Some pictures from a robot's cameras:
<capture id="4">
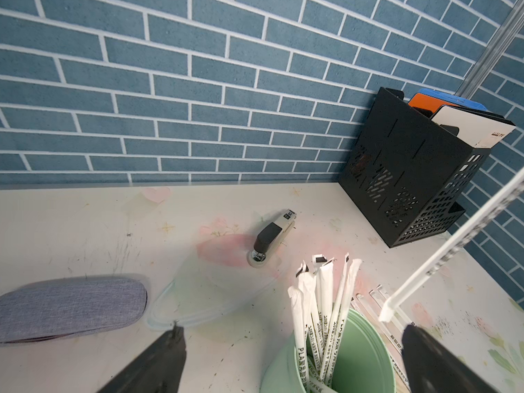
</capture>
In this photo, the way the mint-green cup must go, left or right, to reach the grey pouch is left.
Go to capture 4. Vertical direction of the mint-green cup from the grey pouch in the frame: down
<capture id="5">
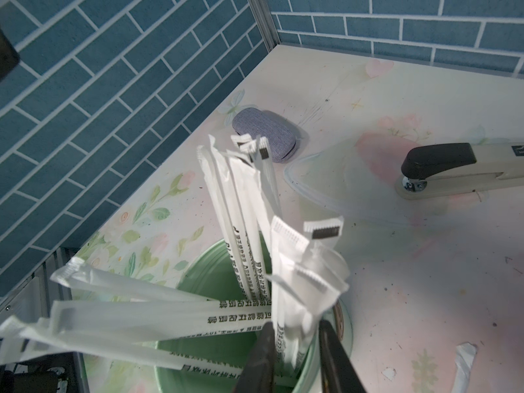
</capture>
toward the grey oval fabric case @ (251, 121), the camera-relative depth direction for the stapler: farther
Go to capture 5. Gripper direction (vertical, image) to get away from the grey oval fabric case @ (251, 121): down.
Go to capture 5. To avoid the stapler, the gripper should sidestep left.
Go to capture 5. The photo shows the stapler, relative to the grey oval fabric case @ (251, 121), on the right.
